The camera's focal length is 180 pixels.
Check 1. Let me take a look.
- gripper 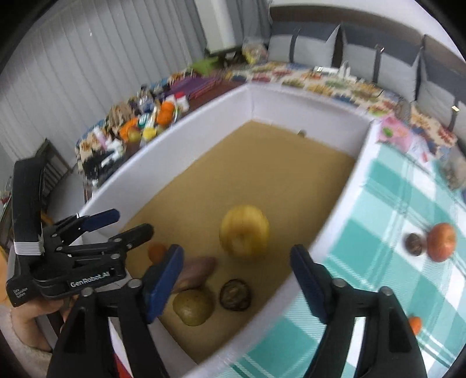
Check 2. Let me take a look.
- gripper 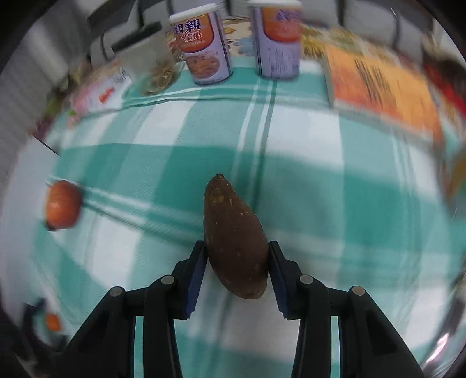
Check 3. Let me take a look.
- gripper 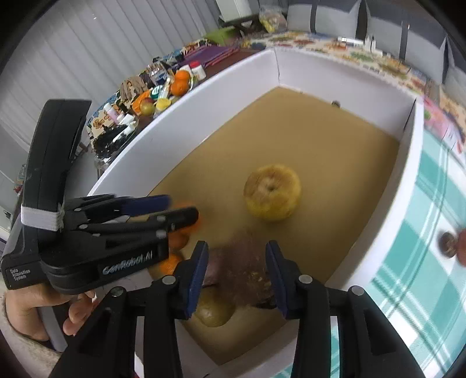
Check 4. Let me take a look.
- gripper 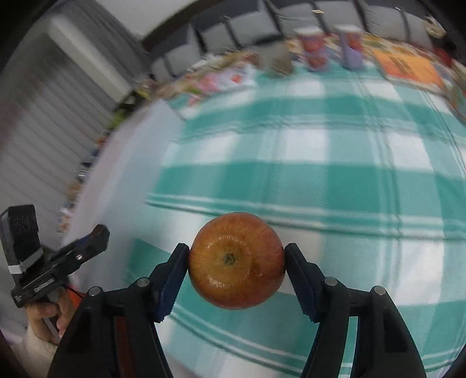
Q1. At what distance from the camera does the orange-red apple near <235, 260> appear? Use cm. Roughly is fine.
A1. 9

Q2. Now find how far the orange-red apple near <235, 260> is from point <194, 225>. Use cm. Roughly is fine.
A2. 19

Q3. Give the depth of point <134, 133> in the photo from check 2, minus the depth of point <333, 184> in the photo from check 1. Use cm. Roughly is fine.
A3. -7

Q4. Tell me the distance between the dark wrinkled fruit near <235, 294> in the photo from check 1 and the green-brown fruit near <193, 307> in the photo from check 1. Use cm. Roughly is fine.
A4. 5

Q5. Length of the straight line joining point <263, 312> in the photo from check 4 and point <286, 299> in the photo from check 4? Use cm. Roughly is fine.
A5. 3

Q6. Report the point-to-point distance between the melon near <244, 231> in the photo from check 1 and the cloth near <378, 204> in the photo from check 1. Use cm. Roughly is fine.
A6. 24

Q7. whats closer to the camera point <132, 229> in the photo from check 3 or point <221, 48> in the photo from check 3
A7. point <132, 229> in the photo from check 3

